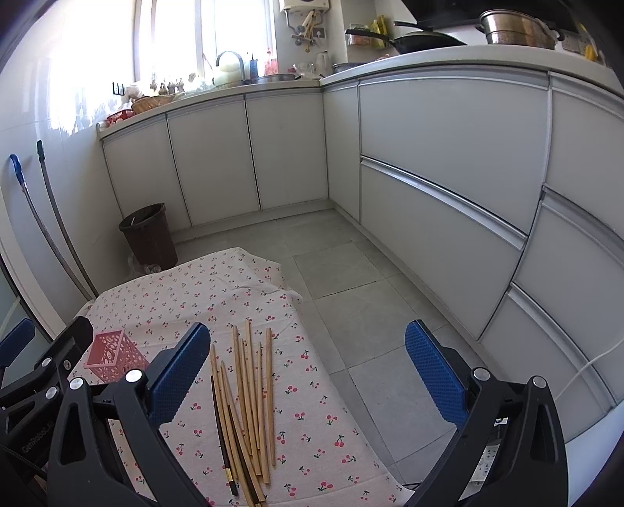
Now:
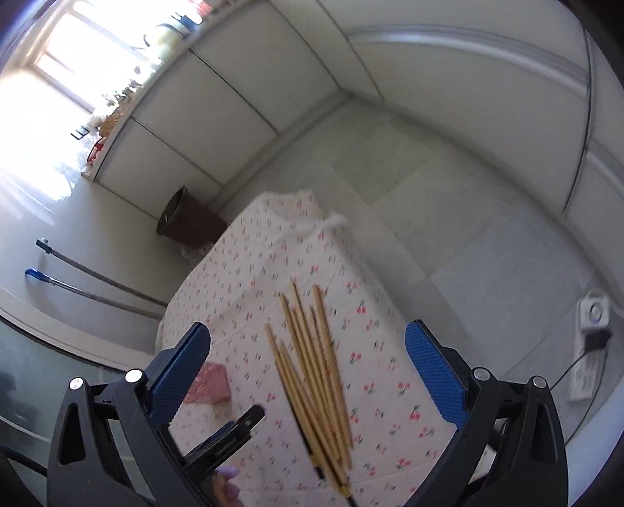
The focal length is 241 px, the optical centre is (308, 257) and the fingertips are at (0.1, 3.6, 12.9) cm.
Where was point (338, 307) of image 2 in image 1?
[284, 350]
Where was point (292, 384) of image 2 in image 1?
[224, 399]
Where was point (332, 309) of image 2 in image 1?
[278, 350]
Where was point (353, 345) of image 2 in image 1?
[292, 380]
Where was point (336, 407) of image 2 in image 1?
[265, 427]
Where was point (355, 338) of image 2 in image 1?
[294, 376]
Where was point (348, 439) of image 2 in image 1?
[271, 457]
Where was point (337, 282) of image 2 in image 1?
[288, 332]
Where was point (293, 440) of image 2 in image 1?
[210, 452]
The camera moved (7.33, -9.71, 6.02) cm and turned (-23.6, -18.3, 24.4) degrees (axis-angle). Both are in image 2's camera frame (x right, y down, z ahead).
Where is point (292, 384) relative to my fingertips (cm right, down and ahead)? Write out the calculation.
In image 1: (224, 399)
Lens distortion: too large to triangulate
Estimated depth ≈ 30.9 cm
Right of the camera ≈ -2.2 cm
Down from the camera ≈ 18.0 cm
From the fingertips = (right, down, depth) - fingertips = (-2.2, 18.0, 30.9) - (0.1, 3.6, 12.9) = (-2.3, 14.4, 18.0) cm
Between the fingers? no
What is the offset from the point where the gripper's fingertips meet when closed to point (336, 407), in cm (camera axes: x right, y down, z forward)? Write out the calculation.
In image 1: (265, 427)
Lens distortion: too large to triangulate
Estimated depth ≈ 26.0 cm
Right of the camera ≈ 3.6 cm
Down from the camera ≈ 18.8 cm
From the fingertips = (right, down, depth) - fingertips = (3.6, 18.8, 26.0) - (0.1, 3.6, 12.9) = (3.5, 15.2, 13.1) cm
Between the fingers? no
